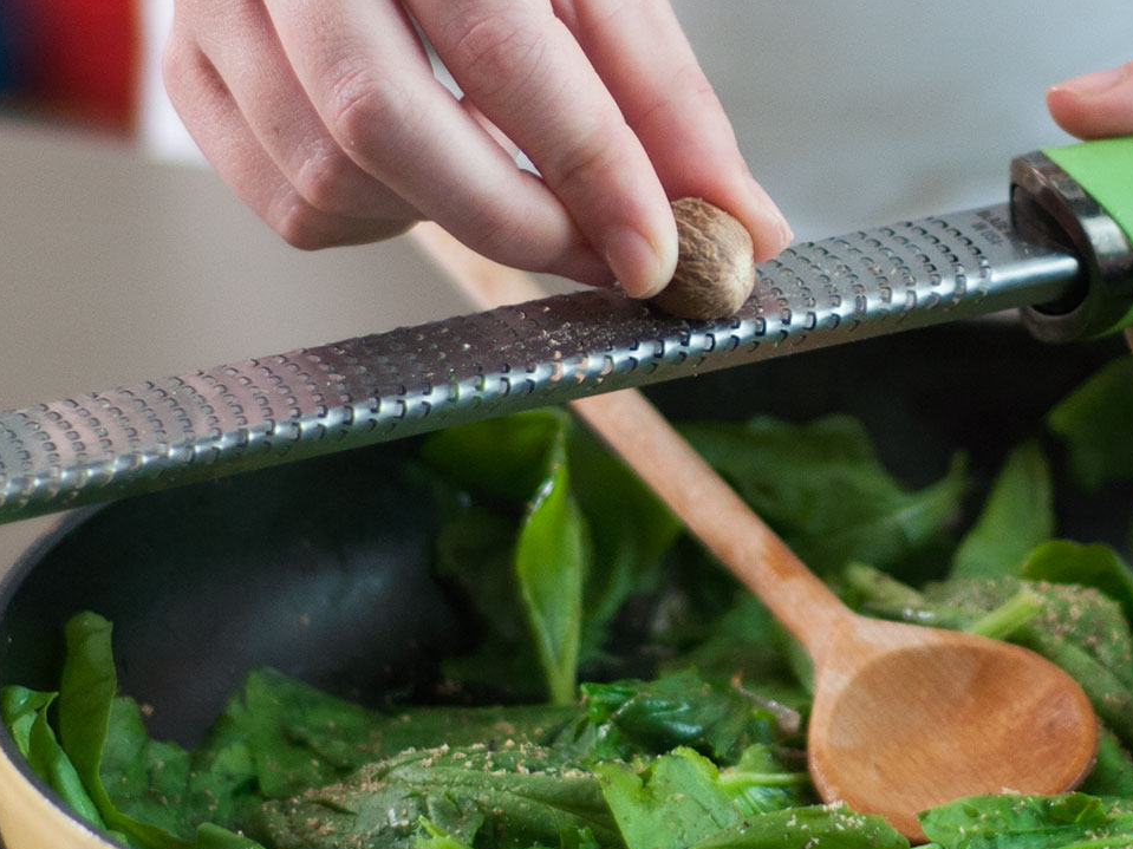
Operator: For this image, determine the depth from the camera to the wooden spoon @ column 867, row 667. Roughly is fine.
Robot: 63 centimeters
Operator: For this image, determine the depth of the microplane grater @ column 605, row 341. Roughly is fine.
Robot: 53 centimeters
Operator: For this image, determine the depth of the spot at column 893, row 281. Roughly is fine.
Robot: 56 centimeters
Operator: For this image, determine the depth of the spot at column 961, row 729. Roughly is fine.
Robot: 62 centimeters
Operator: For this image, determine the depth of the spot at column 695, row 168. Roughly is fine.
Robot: 56 centimeters
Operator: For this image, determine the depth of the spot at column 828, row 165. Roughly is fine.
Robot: 87 centimeters
